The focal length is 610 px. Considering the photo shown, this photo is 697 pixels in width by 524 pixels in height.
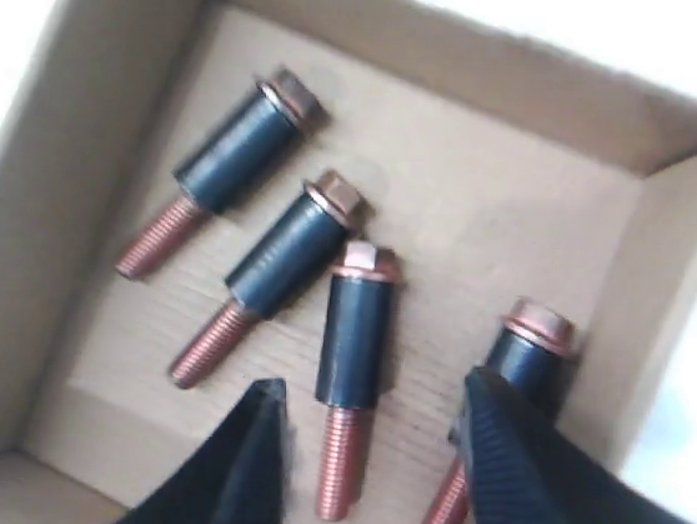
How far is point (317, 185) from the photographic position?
15.2cm

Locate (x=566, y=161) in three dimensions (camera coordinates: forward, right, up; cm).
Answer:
(16.0, 5.8, 2.6)

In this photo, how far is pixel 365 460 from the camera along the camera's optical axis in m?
0.165

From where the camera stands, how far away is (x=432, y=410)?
164 mm

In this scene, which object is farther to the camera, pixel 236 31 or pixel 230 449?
pixel 236 31

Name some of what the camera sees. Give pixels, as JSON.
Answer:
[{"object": "cardboard box", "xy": [59, 208]}]

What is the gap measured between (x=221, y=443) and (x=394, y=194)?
9.0 cm

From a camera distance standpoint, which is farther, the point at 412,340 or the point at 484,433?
the point at 412,340

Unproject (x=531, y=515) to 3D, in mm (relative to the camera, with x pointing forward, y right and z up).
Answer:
(79, 23, -32)

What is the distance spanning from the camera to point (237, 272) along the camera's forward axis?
0.155m

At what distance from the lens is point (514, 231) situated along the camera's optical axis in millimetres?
161

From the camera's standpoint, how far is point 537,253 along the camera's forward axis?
159mm

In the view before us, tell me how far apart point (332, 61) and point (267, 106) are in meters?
0.027

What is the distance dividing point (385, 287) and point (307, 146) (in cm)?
4.5

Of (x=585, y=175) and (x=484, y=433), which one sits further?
(x=585, y=175)

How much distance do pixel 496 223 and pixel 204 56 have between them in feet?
0.300

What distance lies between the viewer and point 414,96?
164mm

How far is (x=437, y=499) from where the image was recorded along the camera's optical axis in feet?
0.526
